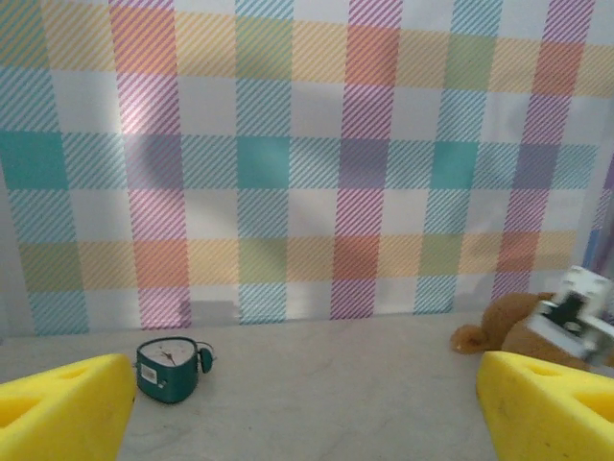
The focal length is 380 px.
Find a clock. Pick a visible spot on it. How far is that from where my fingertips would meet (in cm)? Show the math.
Where the fingertips would meet: at (304, 374), depth ≈ 9.3 cm
Clock: at (168, 368), depth ≈ 48.7 cm
Ahead = object depth - fingertip depth = 48.7 - 9.3 = 39.4 cm
Right of the fingertips ≈ -17.4 cm
Down from the fingertips ≈ 14.2 cm
Total distance = sqrt(ahead^2 + right^2 + down^2) = sqrt(39.4^2 + (-17.4)^2 + 14.2^2) = 45.4 cm
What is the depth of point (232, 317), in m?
0.701
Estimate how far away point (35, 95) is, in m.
0.541
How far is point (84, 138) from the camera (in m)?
0.571
